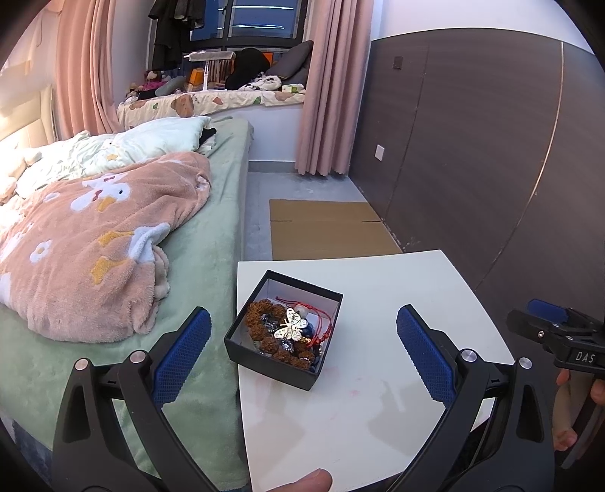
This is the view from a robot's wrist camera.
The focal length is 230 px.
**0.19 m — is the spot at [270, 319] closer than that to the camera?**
no

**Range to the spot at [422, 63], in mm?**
about 817 mm

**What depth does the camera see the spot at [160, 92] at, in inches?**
about 59.5 in

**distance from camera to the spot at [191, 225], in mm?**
about 467 mm

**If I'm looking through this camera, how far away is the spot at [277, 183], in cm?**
about 168.1 cm

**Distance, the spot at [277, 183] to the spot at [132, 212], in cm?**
about 138.4 cm

